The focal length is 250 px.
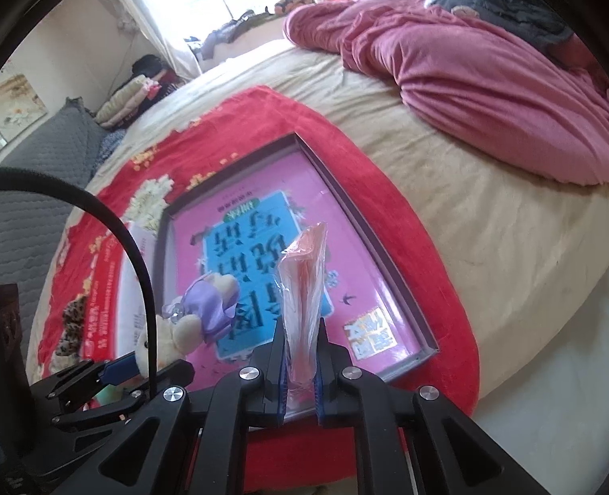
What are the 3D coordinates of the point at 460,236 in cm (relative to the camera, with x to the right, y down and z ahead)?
(14.4, -1.2, 19.7)

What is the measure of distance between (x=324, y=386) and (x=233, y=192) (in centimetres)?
29.5

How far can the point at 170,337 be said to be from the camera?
0.142 metres

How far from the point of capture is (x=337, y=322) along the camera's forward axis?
18.6 centimetres

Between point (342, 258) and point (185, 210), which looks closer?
point (342, 258)

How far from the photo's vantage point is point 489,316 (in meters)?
0.154

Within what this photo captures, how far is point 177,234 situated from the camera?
317 millimetres

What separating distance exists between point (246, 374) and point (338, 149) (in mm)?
279

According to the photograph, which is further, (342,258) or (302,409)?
(342,258)

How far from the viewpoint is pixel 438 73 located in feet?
0.744

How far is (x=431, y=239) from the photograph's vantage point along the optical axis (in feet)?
0.671

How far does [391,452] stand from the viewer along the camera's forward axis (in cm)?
4.3

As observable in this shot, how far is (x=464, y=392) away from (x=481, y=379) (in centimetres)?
2.2

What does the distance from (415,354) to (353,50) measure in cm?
60.2

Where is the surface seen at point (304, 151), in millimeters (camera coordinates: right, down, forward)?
(0, -128, 313)

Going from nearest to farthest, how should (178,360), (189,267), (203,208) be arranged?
1. (178,360)
2. (189,267)
3. (203,208)

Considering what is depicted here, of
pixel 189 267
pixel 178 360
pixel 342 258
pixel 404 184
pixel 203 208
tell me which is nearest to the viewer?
pixel 178 360

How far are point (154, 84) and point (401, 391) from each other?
2.221 m

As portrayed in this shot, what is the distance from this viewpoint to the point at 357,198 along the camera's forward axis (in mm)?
234

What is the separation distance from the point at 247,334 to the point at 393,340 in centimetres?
12.3

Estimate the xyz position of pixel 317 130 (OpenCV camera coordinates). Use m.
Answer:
(0.020, -0.173, 0.339)

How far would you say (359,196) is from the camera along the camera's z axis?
0.769ft
